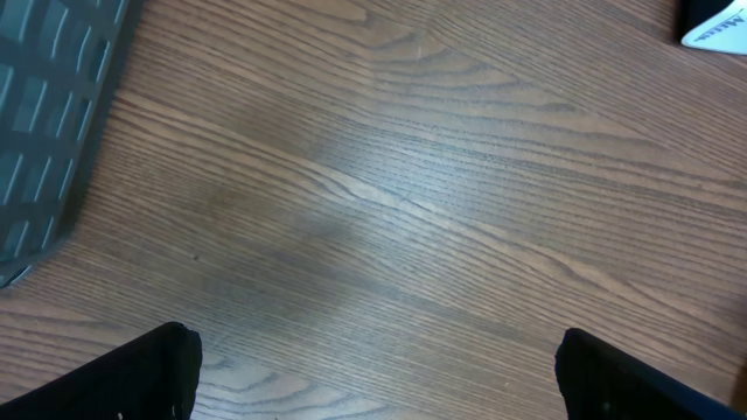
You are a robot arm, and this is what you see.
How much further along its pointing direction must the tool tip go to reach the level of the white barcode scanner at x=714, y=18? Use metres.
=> 0.250
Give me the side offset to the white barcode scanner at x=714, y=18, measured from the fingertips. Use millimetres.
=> right by 257
